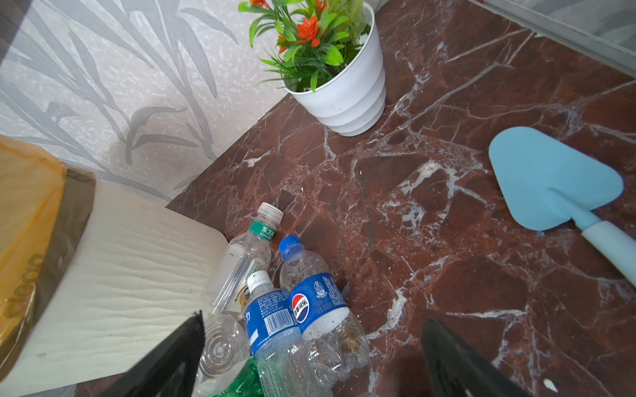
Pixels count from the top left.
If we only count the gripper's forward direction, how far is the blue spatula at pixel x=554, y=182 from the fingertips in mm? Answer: 119
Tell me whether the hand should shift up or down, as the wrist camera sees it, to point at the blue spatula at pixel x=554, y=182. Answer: up
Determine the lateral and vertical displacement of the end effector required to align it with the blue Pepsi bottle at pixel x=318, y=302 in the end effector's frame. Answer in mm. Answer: 11 right, 102 down
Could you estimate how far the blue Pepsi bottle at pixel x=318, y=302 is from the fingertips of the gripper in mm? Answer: 143
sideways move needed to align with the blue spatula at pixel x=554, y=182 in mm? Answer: 219 right
